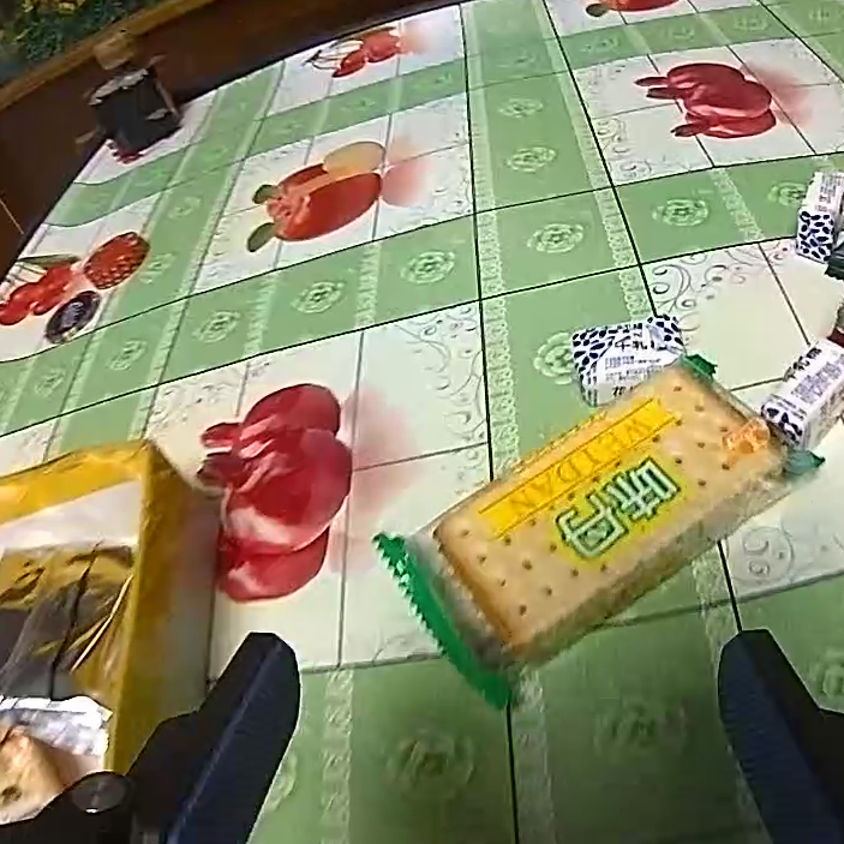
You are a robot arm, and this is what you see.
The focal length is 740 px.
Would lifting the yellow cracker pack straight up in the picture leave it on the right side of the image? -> yes
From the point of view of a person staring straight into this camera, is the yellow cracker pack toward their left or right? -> left
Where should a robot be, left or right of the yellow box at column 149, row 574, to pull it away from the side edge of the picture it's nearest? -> right
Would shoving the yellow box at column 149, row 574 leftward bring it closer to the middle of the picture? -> no
